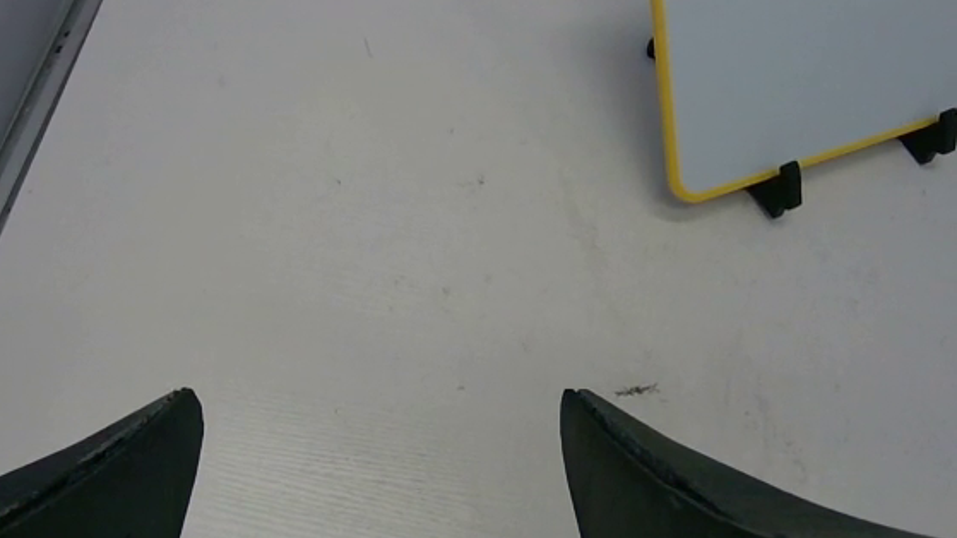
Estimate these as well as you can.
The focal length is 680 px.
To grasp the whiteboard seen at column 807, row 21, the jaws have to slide right.
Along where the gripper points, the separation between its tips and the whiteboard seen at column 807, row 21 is 34.5cm.
